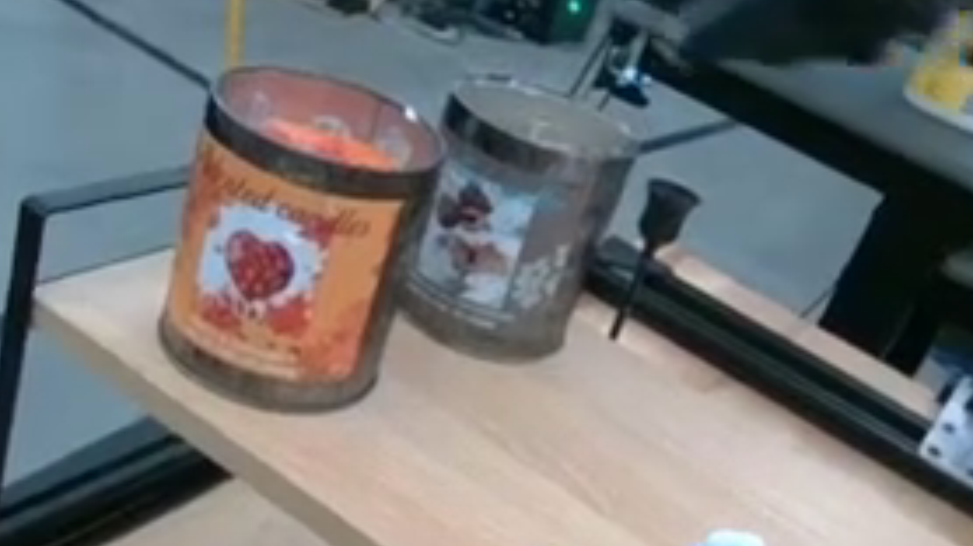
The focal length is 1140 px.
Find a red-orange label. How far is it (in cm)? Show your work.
Position in the image: (281, 246)
Edge pixels: (179, 237), (372, 302)
Size in the image = √((372 − 179)² + (302 − 237)²) = 204 px
True size ≈ 6.3 cm
Depth = focal length × true size / size in the image = 1140 × 6.3 / 204 = 35.2 cm
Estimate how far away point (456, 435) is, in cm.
39.2
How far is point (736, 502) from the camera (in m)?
0.415
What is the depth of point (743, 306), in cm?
97.0
